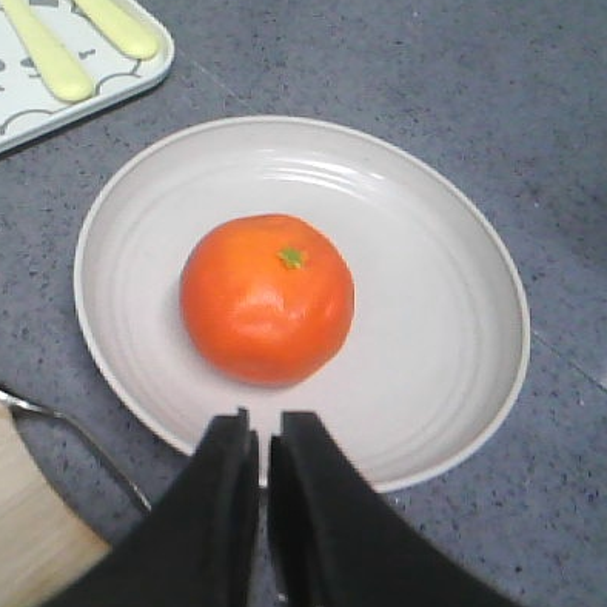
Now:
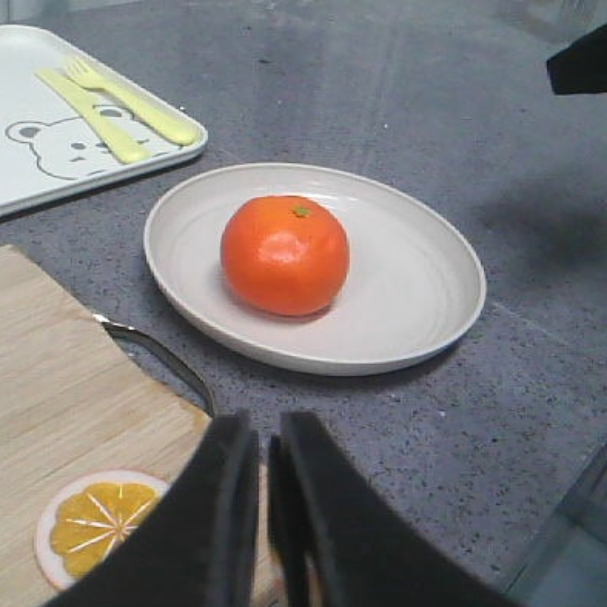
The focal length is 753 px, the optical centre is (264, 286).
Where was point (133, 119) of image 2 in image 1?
[74, 11]
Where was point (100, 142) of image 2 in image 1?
[27, 57]
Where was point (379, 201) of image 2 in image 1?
[398, 172]
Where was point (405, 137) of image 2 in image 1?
[438, 35]
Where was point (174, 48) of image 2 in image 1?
out of view
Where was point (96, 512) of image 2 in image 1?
out of view
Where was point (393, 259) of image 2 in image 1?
[409, 261]
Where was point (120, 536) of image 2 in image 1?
out of view
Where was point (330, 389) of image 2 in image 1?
hidden
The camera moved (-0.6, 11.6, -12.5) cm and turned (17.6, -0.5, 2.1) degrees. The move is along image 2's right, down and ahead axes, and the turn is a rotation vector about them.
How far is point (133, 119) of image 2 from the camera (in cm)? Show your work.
In image 1: (74, 11)
Lens distortion: small
Without the rotation = (74, 11) rotated by (-17.6, 0.5, -2.1) degrees = (87, 260)
Disparity in y = 260 - 119 = 141 px
Pixels from centre = 260 - 286 = -26 px
Depth = (focal length × move down - pixels from centre × move ahead) / disparity = (753 × 11.6 - (-26) × (-12.5)) / 141 = (8734.8 - 325) / 141 = 8409.8 / 141 = 59.6 cm
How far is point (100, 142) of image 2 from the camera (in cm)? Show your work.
In image 1: (27, 57)
Lens distortion: small
Without the rotation = (27, 57) rotated by (-17.6, 0.5, -2.1) degrees = (40, 303)
Disparity in y = 303 - 142 = 161 px
Pixels from centre = 303 - 286 = 17 px
Depth = (focal length × move down - pixels from centre × move ahead) / disparity = (753 × 11.6 - 17 × (-12.5)) / 161 = (8734.8 - (-212.5)) / 161 = 8947.3 / 161 = 55.6 cm
